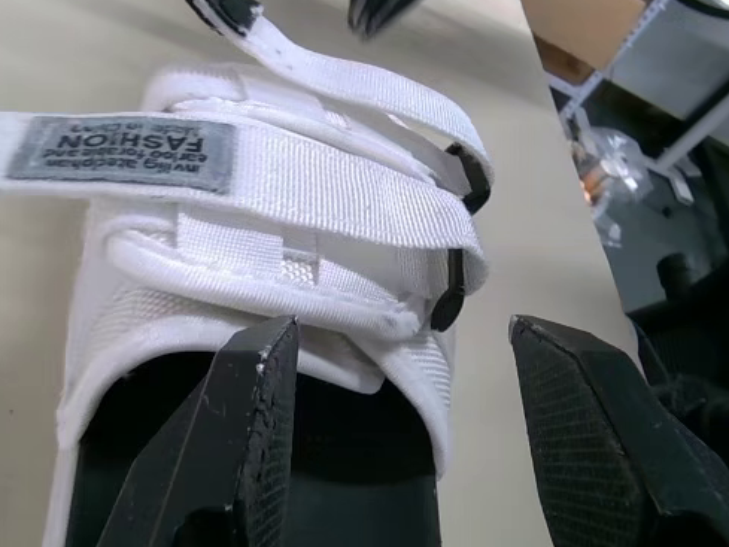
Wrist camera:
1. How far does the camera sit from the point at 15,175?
Estimated at 10.6 cm.
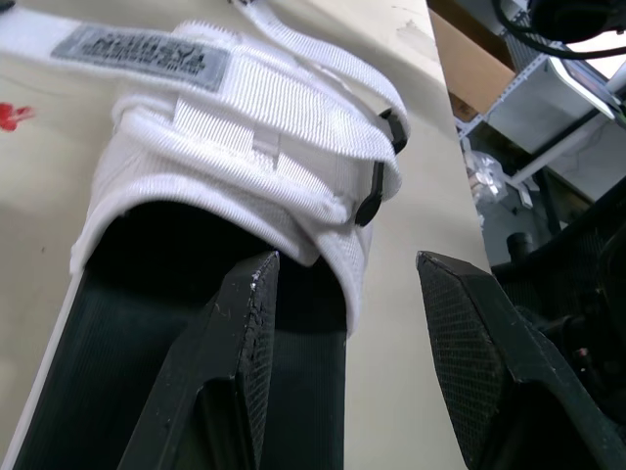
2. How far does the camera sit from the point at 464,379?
Estimated at 7.1 cm.
